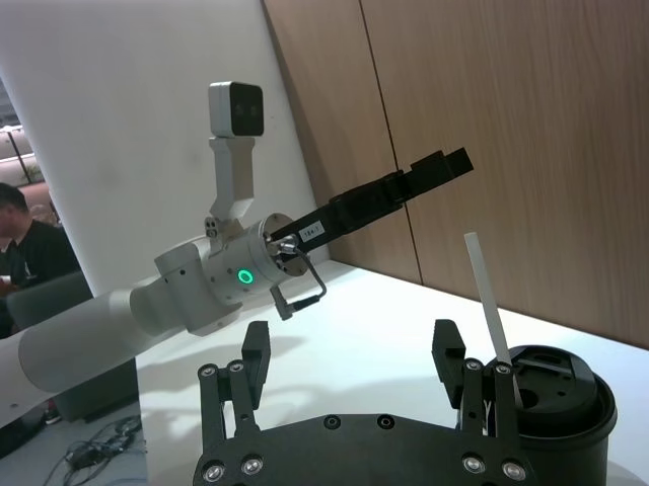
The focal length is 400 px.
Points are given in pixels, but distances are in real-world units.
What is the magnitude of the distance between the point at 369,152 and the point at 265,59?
1.182 ft

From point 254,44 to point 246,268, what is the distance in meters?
0.726

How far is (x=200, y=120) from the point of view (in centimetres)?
84.2

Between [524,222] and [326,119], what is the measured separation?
47.8cm

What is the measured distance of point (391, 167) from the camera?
0.701 m

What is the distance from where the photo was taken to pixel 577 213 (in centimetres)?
43.8

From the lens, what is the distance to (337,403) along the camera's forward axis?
471 mm

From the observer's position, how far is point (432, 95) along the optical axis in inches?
22.13

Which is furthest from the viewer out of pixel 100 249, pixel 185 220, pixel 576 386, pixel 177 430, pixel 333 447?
pixel 185 220

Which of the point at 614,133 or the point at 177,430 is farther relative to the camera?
the point at 177,430

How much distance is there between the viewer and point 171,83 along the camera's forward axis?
80.5 centimetres

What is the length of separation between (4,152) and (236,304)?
6295mm

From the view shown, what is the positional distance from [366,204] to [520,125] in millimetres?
308

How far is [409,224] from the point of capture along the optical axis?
716mm

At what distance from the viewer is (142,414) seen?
54.7 centimetres

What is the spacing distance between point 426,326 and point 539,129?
30.4cm

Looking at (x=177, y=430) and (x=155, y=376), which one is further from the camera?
(x=155, y=376)

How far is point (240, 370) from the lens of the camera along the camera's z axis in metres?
0.144

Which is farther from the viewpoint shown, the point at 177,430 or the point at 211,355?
the point at 211,355

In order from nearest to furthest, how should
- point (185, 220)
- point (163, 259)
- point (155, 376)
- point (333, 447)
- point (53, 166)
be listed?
1. point (333, 447)
2. point (163, 259)
3. point (155, 376)
4. point (53, 166)
5. point (185, 220)

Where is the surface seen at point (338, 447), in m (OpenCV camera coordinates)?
(0.003, 0.053, 0.103)

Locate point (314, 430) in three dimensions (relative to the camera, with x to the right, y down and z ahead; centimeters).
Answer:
(-0.3, 5.1, 10.8)

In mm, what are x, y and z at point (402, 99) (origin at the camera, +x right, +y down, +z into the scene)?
(118, -224, 620)
